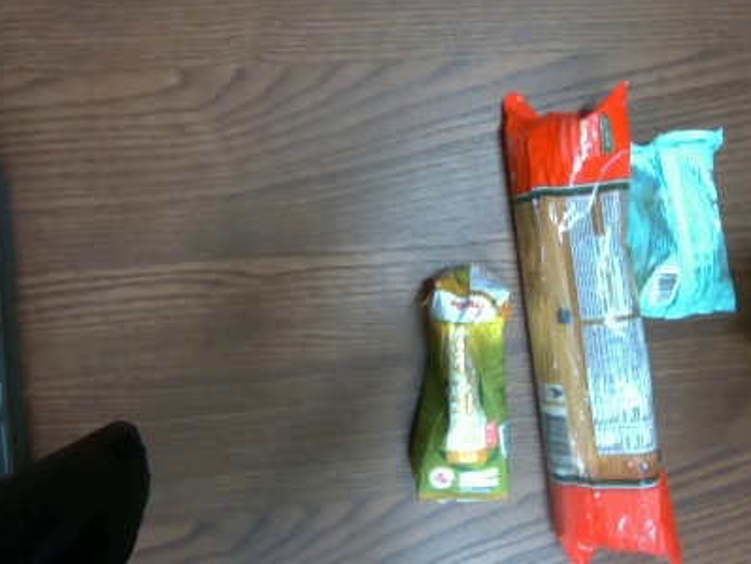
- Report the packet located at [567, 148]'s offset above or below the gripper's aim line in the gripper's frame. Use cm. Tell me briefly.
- Move the gripper 4.1 centimeters down.
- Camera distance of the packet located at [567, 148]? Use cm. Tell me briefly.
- I'd estimate 37.2 centimeters.
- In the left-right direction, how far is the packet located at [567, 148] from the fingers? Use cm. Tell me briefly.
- Close to 6.5 centimeters right.
